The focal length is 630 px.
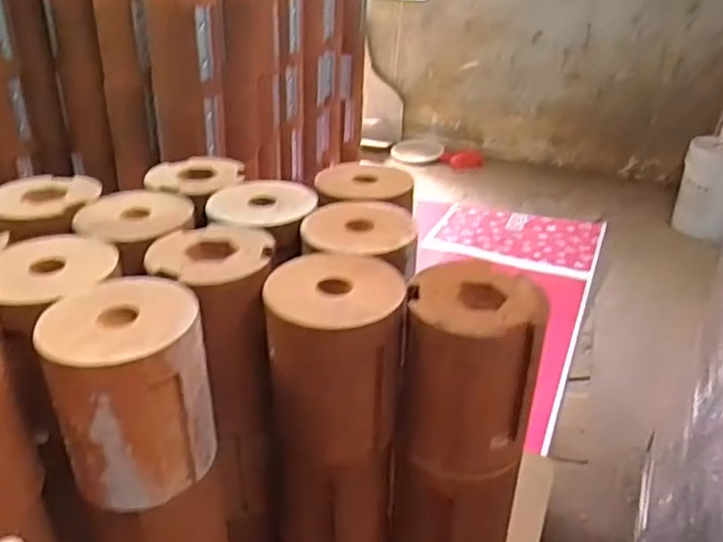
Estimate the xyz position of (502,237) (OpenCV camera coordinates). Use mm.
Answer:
(239, -57, 1069)

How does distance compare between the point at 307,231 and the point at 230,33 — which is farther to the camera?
the point at 230,33

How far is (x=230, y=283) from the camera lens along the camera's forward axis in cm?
36.9

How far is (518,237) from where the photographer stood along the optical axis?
3.508ft

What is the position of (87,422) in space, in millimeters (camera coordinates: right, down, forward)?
(-135, 75, 312)

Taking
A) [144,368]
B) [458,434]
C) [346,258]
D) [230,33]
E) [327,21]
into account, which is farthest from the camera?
[327,21]

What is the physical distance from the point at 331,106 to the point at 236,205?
67.7 cm

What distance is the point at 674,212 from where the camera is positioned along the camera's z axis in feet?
7.608

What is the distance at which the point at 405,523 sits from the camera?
0.408 m

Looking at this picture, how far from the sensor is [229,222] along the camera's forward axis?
1.414 ft

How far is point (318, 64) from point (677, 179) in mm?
1849

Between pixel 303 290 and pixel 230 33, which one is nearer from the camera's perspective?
pixel 303 290

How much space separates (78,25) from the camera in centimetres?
74.1

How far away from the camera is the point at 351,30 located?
1.069m

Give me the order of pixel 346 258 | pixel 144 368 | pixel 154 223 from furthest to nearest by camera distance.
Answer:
pixel 154 223 > pixel 346 258 > pixel 144 368

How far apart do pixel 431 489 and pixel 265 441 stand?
112 millimetres

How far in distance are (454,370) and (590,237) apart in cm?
79.2

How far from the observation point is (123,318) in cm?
32.8

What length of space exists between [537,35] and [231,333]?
263.3cm

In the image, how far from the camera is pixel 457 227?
111.2cm

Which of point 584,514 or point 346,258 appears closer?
point 346,258

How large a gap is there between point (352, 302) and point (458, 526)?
159 mm

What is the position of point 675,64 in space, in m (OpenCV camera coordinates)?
(1.193, -0.784, 2.399)
